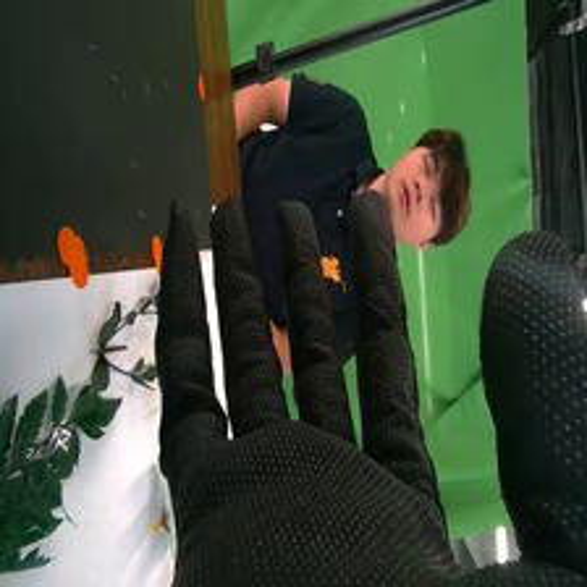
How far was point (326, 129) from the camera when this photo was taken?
769 millimetres

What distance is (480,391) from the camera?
136.8 centimetres

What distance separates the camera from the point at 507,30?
4.732 ft

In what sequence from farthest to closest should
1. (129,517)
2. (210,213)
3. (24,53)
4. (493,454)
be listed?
(493,454) > (210,213) > (129,517) > (24,53)

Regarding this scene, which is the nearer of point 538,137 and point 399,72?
point 399,72

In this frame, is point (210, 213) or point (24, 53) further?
point (210, 213)

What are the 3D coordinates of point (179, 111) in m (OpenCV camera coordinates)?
(-0.122, -0.106, 0.309)

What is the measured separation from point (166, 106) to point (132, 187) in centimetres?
7.8

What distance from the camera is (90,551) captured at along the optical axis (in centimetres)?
17.0

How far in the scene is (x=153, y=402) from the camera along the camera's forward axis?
9.24 inches

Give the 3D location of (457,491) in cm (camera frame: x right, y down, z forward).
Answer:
(75.1, 52.5, 137.1)

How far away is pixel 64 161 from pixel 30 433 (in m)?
0.09

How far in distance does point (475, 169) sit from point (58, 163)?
1643 mm

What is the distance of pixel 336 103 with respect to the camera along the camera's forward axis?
30.30 inches

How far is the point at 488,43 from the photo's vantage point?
56.90 inches

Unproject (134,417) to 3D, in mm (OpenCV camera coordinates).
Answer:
(-117, 52, 213)

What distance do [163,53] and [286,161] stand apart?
494 mm

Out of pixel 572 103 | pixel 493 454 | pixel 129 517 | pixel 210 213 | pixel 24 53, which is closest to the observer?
pixel 24 53

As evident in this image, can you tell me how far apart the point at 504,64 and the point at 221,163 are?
1.61 meters

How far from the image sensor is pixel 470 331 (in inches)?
54.76

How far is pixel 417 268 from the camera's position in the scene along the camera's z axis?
4.689 ft

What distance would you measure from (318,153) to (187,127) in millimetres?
488

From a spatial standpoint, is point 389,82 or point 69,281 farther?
point 389,82
